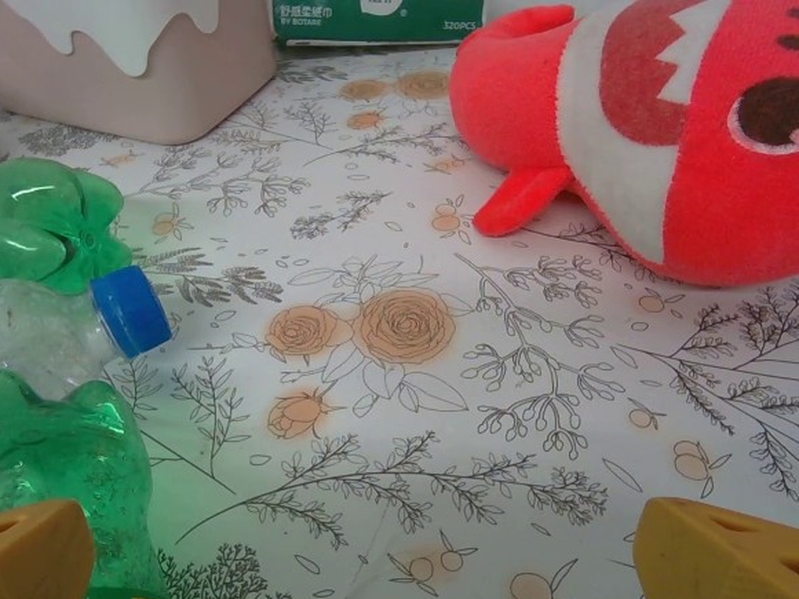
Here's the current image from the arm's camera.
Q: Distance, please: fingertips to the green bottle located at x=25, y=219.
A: 0.180 metres.
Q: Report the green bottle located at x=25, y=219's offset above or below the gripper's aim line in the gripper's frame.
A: Up by 0.020 metres.
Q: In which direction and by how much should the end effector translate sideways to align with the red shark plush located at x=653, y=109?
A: Right by 0.096 metres.
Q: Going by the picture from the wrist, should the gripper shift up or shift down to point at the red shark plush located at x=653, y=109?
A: Up.
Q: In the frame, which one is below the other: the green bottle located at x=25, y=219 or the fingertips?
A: The fingertips.
